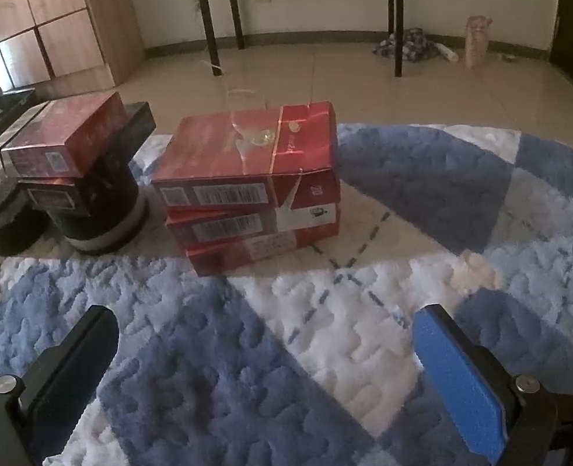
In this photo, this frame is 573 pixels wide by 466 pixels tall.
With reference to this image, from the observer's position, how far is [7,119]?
1355mm

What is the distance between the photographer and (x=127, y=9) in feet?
5.162

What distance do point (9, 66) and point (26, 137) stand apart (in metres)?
2.111

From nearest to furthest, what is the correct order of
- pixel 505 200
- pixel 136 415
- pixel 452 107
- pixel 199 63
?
pixel 136 415
pixel 505 200
pixel 452 107
pixel 199 63

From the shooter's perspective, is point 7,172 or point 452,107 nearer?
point 7,172

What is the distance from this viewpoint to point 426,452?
0.464 feet

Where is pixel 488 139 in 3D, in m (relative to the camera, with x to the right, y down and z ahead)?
(0.174, -0.075, 0.269)

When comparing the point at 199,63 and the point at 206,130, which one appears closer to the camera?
the point at 206,130

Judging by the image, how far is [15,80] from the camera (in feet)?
5.024

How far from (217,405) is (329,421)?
0.057 m

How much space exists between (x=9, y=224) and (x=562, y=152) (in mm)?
476

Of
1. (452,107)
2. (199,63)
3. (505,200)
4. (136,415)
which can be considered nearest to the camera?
(136,415)

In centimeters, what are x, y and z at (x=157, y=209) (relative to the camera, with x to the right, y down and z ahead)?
(-9.9, -1.7, 26.7)

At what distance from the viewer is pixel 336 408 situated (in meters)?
0.164

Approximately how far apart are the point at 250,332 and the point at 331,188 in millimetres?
89

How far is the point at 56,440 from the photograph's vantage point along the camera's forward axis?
63 millimetres

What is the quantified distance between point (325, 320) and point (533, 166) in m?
0.208

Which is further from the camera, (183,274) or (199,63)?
(199,63)

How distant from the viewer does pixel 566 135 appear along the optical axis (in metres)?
1.081

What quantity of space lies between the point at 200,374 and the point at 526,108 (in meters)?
1.583

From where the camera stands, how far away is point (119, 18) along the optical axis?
152.2cm

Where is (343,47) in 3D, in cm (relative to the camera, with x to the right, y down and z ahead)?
(30.8, -95.1, 168.3)

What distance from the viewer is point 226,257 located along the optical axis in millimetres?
213
